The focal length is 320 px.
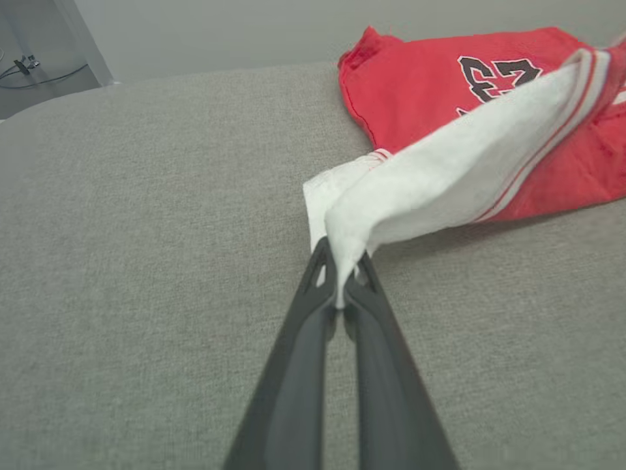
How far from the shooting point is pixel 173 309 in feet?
0.569

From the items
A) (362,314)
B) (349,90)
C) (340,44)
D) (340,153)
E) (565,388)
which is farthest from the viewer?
(340,44)

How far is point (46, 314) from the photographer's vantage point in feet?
0.577

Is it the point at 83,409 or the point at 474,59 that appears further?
the point at 474,59

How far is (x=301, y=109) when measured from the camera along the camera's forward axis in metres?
0.278

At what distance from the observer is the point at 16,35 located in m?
1.116

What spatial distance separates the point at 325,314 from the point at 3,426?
0.177 meters

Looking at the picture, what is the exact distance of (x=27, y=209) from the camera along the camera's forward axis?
22.6 centimetres

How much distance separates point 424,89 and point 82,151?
0.291 m

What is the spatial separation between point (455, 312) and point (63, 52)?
1.726m

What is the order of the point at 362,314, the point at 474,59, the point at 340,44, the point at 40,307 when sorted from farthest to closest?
the point at 340,44 → the point at 474,59 → the point at 40,307 → the point at 362,314

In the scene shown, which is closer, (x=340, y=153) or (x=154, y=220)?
(x=154, y=220)

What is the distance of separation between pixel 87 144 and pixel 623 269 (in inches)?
15.67

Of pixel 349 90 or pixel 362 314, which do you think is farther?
pixel 349 90

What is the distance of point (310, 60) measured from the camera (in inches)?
22.35

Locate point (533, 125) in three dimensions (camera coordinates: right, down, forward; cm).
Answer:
(7.8, -3.9, 10.6)

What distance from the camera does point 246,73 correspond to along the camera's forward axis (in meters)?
0.337

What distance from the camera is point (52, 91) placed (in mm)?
1062

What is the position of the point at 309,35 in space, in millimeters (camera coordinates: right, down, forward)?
(-7, -347, 536)

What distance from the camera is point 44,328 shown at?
171mm

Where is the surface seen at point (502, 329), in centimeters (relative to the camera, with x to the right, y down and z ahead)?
(9.9, 4.9, 16.1)

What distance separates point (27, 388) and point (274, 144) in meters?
0.204

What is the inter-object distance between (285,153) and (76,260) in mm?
153
